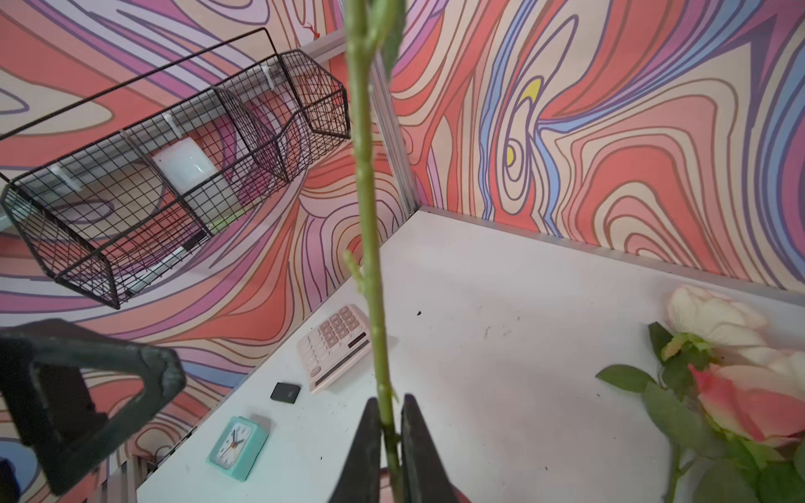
In reality, the teal clock is 7 cm wide.
From the lens, the teal clock is about 40 cm away.
The small black block sits 46 cm from the camera.
The z-distance from the camera to the pink calculator is 47 cm.
